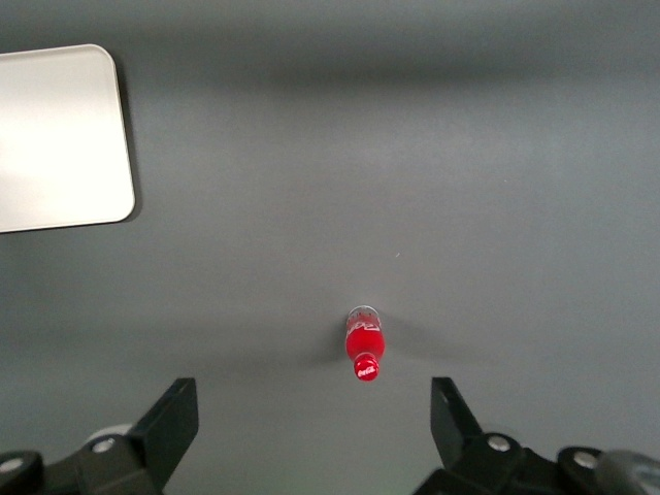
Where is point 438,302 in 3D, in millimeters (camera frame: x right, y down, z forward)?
(157, 89, 627)

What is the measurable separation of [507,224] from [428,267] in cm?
13.2

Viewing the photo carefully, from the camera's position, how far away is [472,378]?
0.646 metres

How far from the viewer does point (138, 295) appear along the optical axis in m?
0.633

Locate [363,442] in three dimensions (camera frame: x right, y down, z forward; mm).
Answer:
(44, 320, 662)

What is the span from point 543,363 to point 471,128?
1.239 ft

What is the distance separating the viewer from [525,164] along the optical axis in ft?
1.956

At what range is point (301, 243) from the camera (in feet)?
2.033

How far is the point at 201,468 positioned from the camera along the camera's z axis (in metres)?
0.678

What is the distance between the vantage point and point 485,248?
0.613 m

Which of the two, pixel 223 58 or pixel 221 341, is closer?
pixel 223 58

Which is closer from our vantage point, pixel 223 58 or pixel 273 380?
pixel 223 58

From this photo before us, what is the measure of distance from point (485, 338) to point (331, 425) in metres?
0.279

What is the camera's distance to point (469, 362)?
640 millimetres

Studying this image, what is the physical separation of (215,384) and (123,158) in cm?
37.1

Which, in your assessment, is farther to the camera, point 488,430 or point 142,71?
point 488,430

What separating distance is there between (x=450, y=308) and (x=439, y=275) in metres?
0.054

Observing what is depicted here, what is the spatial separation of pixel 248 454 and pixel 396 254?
0.406m

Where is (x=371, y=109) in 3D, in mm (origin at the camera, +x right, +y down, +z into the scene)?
(51, -196, 593)

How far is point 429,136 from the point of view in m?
0.596

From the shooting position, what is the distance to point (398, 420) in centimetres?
65.5
